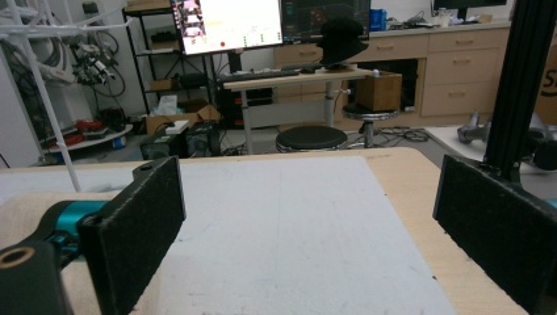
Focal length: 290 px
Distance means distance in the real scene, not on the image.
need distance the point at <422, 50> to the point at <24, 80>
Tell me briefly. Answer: They're about 3.18 m apart.
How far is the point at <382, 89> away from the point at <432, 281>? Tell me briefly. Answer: 1.40 m
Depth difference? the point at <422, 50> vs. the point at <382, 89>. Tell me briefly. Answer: Around 0.93 m deeper.
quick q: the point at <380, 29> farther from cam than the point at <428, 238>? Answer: Yep.
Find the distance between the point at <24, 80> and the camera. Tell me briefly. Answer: I'd say 2.16 m.
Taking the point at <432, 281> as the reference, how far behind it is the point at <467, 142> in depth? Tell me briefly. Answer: Looks like 1.85 m.
